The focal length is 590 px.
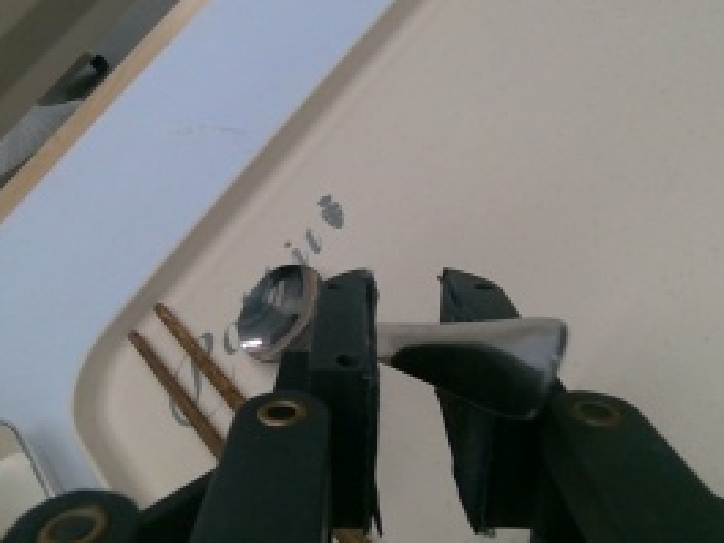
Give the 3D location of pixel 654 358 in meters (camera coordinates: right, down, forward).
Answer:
(0.073, 0.022, 0.150)

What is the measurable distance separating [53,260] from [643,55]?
0.286m

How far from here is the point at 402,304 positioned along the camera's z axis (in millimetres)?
192

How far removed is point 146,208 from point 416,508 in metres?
0.208

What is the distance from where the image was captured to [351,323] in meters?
0.087

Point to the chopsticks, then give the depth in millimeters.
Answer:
(200, 369), 215 millimeters

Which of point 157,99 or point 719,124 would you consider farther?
point 157,99

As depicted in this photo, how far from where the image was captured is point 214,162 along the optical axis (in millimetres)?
288

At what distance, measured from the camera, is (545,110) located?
0.688 feet

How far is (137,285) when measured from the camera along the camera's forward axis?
0.862ft

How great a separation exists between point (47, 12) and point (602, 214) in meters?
1.367

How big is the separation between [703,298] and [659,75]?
0.084m

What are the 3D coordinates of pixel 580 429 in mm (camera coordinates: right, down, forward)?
(25, 18, 68)

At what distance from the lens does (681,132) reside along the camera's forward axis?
0.182m

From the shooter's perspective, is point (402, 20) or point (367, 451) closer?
point (367, 451)

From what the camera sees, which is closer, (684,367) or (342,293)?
(342,293)

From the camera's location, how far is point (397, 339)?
0.085 meters

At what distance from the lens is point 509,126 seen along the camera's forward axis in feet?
0.699
